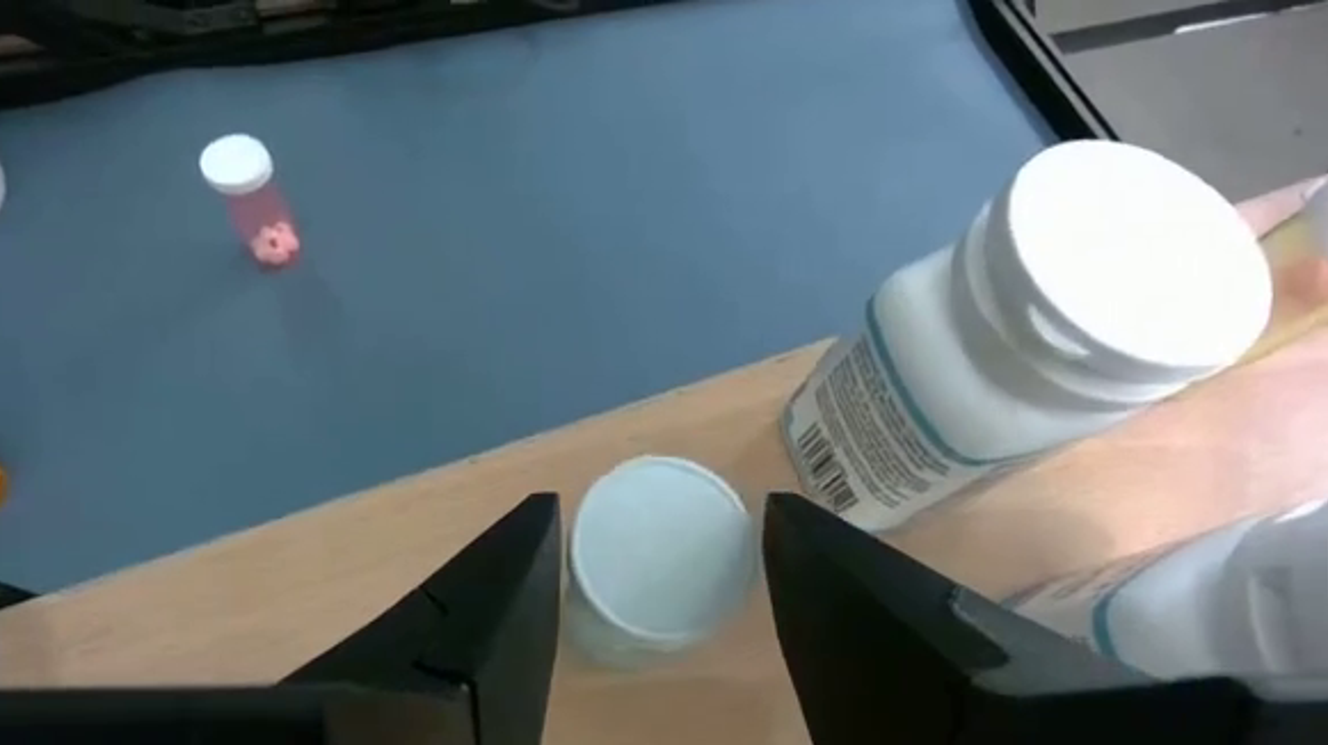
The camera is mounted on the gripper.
Using depth, how far is the pink bottle seen at (x=236, y=163) from the white-capped bottle seen at (x=1089, y=305) (cm)?
30.7
Determine the physical width of the white-capped bottle seen at (x=1089, y=305). Answer in cm.
3.7
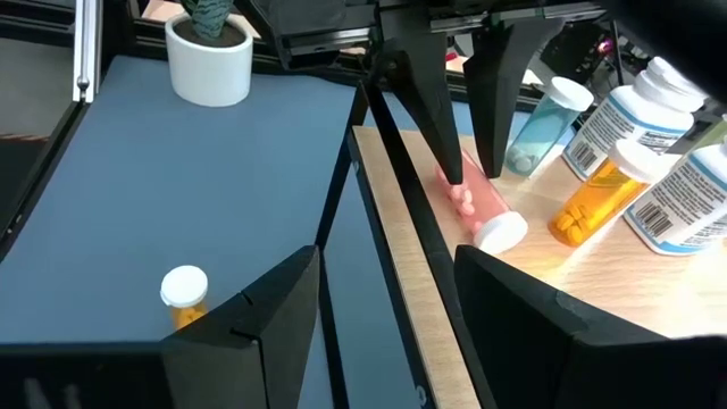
Using depth, how far is the white-capped bottle seen at (x=677, y=215) from the yellowish bottle seen at (x=634, y=168) (cm)?
7.3
Determine the physical width of the yellowish bottle seen at (x=634, y=168). Answer in cm.
2.2
